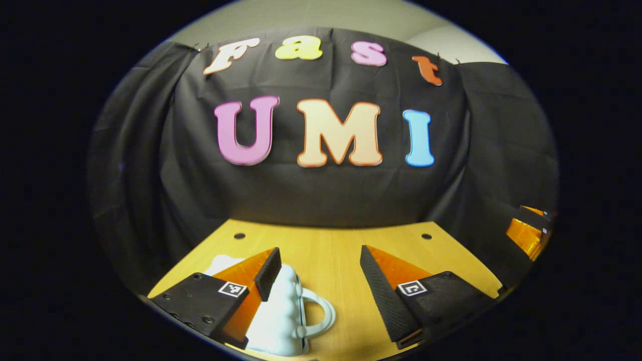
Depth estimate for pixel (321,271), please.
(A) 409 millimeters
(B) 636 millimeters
(A)

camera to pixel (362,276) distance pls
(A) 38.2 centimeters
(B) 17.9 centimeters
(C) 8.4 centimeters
(A)

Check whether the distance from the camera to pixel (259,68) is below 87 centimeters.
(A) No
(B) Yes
(B)

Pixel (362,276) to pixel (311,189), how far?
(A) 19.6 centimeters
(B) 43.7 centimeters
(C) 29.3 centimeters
(B)

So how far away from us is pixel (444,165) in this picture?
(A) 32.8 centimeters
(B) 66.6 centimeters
(B)

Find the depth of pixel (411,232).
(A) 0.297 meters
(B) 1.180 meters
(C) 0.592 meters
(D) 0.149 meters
(C)

